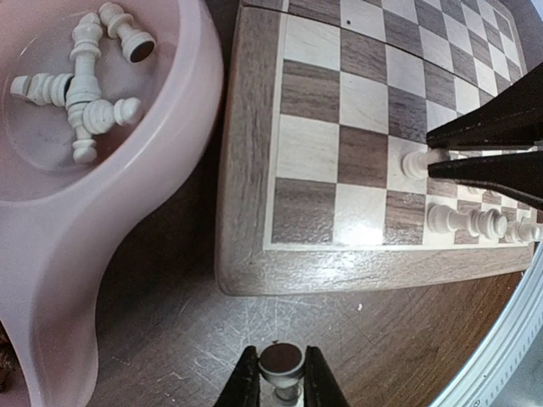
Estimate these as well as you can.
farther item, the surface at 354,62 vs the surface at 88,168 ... The surface at 354,62.
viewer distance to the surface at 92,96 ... 10.4 cm.
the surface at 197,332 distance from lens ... 14.4 cm.
